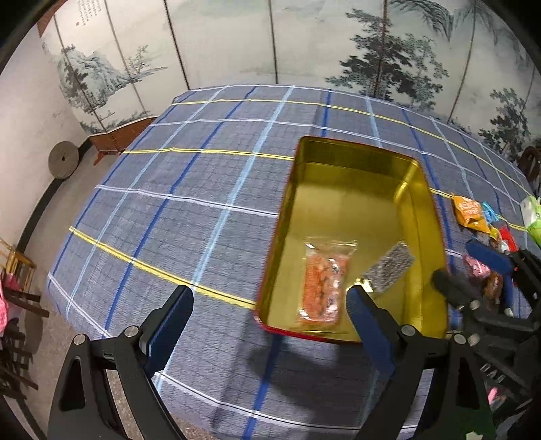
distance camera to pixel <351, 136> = 0.334 meters
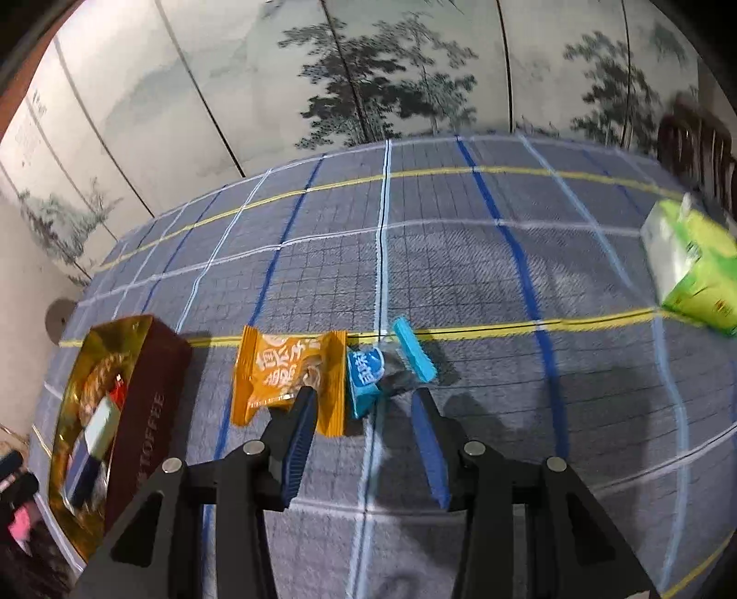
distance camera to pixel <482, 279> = 0.189 meters
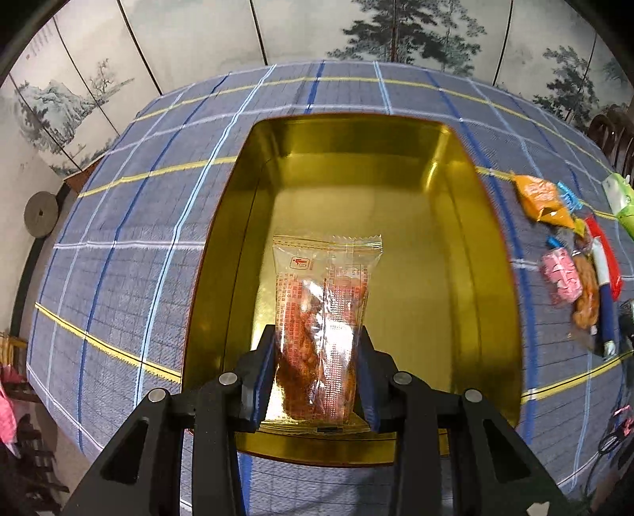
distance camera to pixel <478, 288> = 0.146 meters
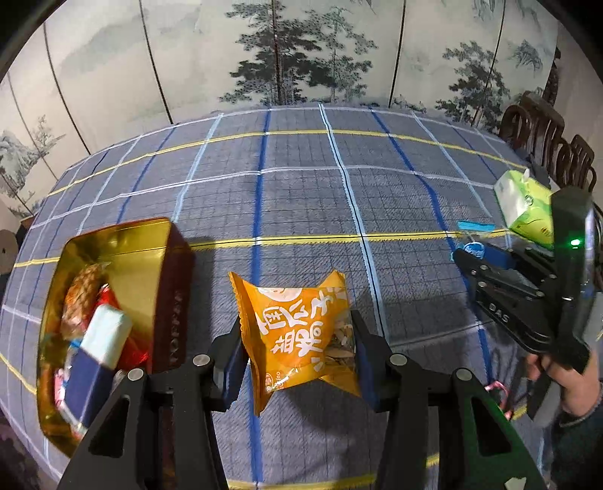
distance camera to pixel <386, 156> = 0.304 meters
